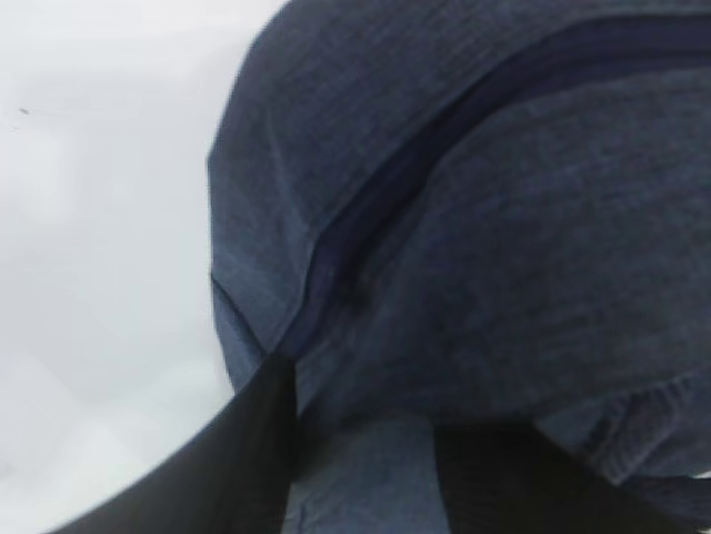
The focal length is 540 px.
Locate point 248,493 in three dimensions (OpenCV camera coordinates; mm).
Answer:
(-15, 35, 78)

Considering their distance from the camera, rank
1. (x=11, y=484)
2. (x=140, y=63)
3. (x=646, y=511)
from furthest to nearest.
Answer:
1. (x=140, y=63)
2. (x=11, y=484)
3. (x=646, y=511)

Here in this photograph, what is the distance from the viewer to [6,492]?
233 mm

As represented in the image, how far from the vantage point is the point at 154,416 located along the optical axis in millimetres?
256

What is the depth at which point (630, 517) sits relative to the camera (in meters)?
0.063

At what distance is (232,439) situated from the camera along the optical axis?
0.274 ft

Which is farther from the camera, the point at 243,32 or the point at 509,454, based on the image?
the point at 243,32

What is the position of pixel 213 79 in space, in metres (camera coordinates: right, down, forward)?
(-0.091, -0.109, 0.353)

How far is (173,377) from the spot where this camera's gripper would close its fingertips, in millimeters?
174

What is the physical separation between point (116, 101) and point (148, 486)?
1.022ft

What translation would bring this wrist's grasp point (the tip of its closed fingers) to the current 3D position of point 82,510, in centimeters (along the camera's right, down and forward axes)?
(-11.9, 7.6, 11.6)

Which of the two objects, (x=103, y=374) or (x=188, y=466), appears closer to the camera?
(x=188, y=466)

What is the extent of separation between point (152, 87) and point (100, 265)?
12.3 cm

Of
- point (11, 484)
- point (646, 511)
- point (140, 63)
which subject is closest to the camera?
point (646, 511)

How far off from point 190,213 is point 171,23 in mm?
148

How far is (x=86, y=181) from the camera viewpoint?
1.004 ft

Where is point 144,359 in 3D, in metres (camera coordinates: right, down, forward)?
(-0.102, 0.054, 0.267)

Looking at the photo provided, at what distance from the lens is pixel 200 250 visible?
29.8 centimetres

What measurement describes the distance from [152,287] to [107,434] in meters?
0.073

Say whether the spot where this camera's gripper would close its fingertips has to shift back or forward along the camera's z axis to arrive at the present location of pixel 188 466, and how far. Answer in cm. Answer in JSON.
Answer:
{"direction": "back", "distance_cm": 4.3}

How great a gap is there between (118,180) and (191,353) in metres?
0.110

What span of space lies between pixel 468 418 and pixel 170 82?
31.9 centimetres

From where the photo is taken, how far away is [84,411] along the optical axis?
253mm

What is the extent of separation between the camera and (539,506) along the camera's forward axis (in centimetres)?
6.6

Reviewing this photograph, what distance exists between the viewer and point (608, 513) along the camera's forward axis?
64 mm

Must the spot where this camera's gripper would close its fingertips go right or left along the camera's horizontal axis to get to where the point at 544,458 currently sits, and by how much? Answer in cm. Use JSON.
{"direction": "right", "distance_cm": 2.4}

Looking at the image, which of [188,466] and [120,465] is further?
[120,465]
